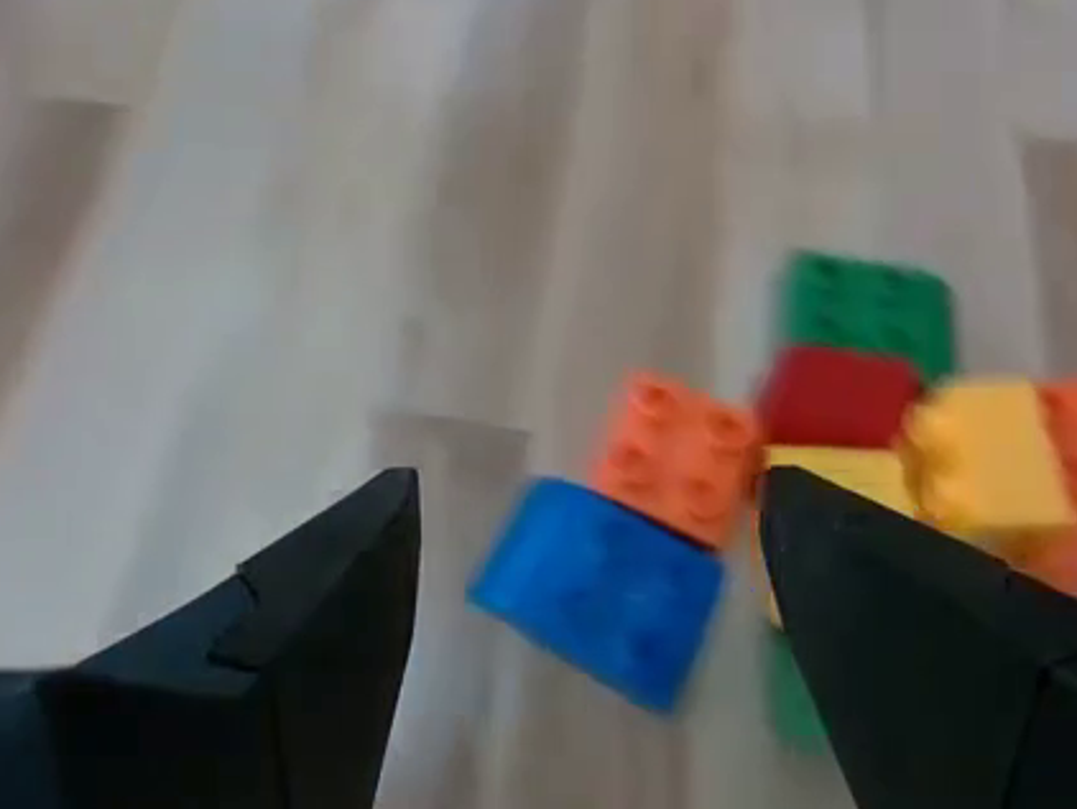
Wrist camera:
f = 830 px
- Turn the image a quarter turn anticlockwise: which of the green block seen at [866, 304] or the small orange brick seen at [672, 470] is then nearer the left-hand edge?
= the green block
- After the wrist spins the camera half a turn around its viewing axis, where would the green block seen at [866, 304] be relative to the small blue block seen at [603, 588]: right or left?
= left
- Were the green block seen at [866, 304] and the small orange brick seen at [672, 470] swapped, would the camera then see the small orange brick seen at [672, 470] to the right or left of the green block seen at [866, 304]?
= right
